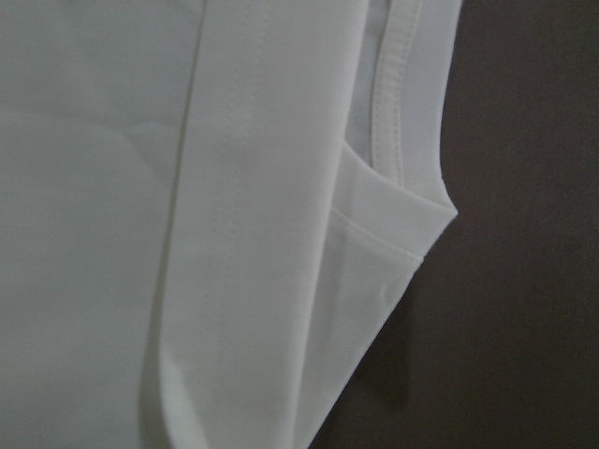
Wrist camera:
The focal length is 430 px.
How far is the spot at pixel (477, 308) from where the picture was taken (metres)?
0.176 metres

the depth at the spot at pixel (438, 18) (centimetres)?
16.0 centimetres

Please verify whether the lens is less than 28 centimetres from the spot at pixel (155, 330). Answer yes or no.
yes

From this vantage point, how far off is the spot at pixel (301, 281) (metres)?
0.150 metres

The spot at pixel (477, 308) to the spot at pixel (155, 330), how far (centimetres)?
12.4 centimetres

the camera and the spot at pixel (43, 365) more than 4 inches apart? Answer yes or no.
yes

